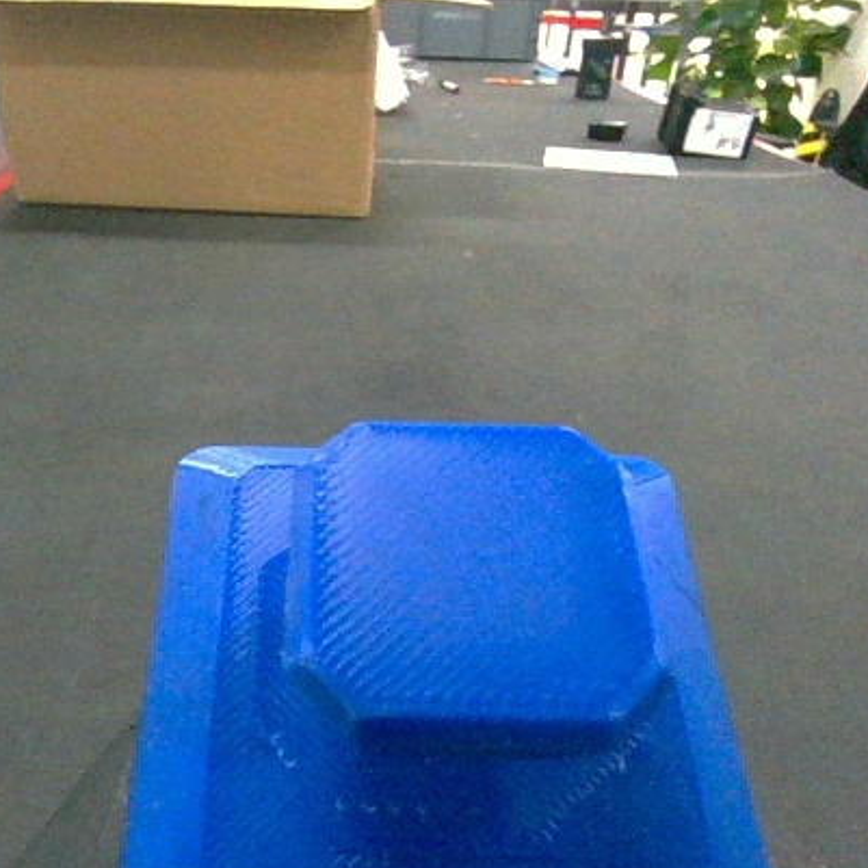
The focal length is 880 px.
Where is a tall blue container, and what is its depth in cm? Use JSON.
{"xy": [401, 754], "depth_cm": 6.0}
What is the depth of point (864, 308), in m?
0.898
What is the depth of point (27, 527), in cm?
52.1
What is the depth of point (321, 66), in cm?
101.0
